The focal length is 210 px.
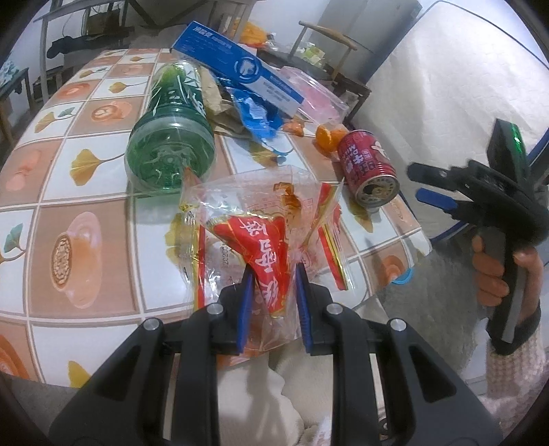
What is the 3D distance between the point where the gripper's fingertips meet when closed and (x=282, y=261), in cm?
2.1

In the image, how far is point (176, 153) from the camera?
0.132m

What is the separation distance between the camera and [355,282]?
7.51 inches

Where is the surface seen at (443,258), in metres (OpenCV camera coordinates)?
(1.282, 0.303, 1.215)

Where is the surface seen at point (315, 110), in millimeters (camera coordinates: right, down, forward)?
(70, -186, 327)

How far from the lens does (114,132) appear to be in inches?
6.85

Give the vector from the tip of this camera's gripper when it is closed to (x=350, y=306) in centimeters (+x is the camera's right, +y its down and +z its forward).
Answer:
(7.0, 4.6, 4.4)

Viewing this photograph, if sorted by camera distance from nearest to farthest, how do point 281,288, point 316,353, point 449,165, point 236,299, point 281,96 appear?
point 316,353 → point 236,299 → point 281,288 → point 281,96 → point 449,165

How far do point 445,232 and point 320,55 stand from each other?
5.797 ft

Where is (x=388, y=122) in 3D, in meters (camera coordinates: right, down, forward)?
(0.924, -0.791, 1.424)

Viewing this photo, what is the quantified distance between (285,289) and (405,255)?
22.1cm

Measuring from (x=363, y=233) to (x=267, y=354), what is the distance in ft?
0.560

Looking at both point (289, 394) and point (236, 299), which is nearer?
point (236, 299)

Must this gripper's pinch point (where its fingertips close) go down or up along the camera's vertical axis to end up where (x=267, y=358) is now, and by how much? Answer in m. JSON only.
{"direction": "down", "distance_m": 0.064}

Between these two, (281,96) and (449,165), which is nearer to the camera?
(281,96)

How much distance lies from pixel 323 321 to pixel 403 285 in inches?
42.45

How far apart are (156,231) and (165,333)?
10.1 cm

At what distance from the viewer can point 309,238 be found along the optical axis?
0.131 metres

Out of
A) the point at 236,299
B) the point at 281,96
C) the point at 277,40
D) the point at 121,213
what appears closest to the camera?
the point at 236,299

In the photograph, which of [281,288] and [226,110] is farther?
[226,110]

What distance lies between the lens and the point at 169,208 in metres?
0.158

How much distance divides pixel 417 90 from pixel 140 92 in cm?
180.0

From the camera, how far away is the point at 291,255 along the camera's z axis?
11.9 centimetres

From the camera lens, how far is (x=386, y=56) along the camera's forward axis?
1.313 meters

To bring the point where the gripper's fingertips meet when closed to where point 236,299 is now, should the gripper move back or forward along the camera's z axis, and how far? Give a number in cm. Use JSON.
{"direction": "back", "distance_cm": 4.7}

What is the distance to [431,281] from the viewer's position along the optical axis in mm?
1011

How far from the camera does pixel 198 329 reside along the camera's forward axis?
0.207 feet
